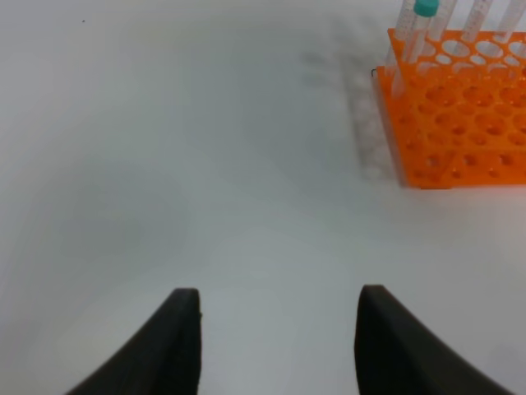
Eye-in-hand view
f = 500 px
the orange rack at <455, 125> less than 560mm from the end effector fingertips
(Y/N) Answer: Y
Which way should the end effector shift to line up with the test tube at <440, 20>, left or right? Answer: Right
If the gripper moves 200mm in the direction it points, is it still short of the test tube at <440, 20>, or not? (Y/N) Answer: Y
